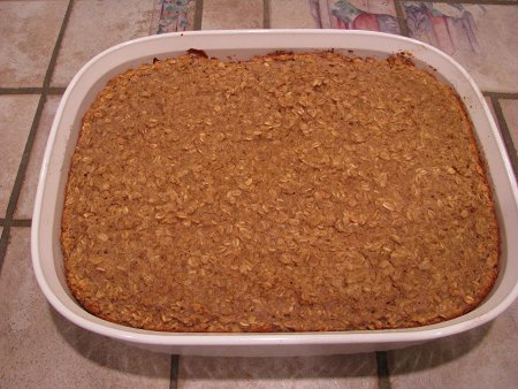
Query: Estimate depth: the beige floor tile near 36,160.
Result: 61 cm, roughly.
